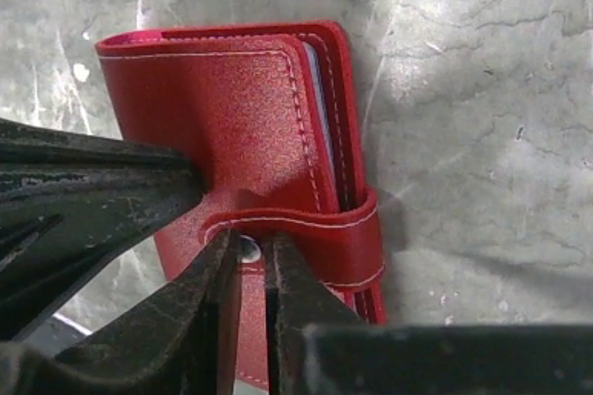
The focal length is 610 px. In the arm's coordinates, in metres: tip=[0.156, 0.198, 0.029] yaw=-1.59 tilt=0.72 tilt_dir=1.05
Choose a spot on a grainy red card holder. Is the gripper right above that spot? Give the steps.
Grainy red card holder: at (254, 100)
Spot straight below the gripper: (313, 196)
Error right in the image ≈ -0.006 m
Error up in the image ≈ 0.033 m
Image right, in the arm's axes = (cos(yaw), sin(yaw)) = (cos(-1.59), sin(-1.59)) = (-0.019, -1.000)
Image up, in the arm's axes = (-sin(yaw), cos(yaw)) = (1.000, -0.019)
Move = error right × image right + error up × image up = -0.006 × (-0.019, -1.000) + 0.033 × (1.000, -0.019) = (0.033, 0.005) m
Target = tip + move = (0.156, 0.198) + (0.033, 0.005) = (0.189, 0.203) m
Length of the move = √(0.033² + 0.005²) = 0.033 m
Lined up (within 0.02 m)? 0.033 ≥ 0.02, so no
